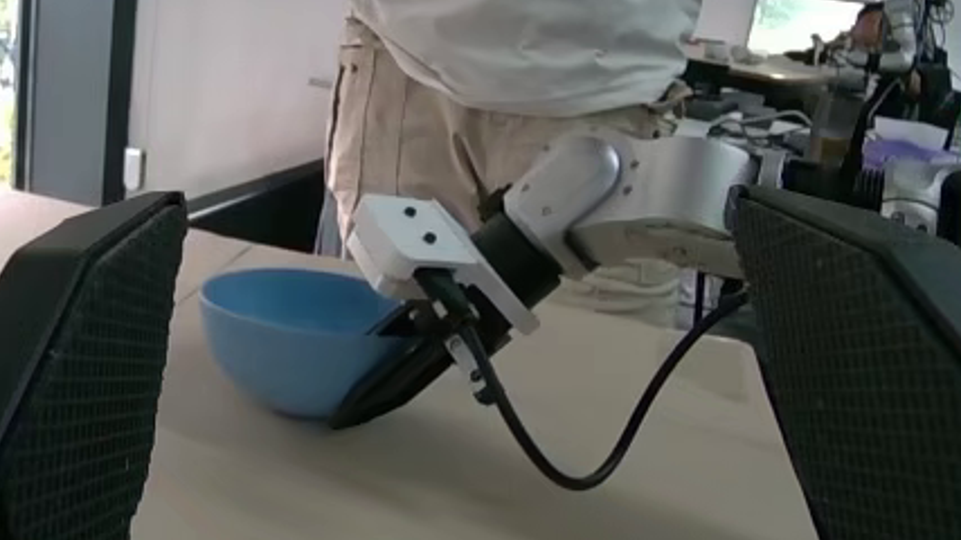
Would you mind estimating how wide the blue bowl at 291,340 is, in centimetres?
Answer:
10.0 cm.
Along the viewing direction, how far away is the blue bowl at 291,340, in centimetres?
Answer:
42.8 cm.
